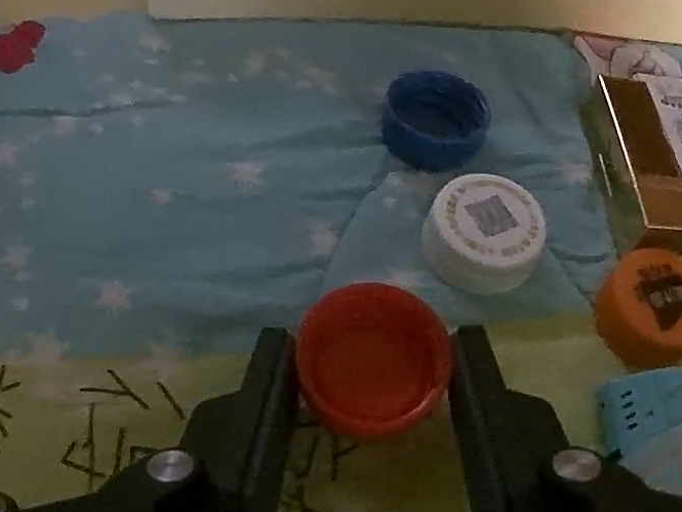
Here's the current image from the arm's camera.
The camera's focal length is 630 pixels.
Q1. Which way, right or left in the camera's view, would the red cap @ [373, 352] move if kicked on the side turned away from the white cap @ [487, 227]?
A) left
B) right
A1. B

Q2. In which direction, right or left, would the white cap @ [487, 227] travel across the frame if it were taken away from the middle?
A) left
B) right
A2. B

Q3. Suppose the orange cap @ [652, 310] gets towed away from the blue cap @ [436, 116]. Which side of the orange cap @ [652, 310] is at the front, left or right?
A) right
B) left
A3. A

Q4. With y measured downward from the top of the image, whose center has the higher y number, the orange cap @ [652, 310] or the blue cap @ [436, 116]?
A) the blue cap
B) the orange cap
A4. B

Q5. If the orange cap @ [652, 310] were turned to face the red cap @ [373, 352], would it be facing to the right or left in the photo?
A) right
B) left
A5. B

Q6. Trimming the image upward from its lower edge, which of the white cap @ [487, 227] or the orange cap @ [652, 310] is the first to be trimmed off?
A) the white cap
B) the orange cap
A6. B

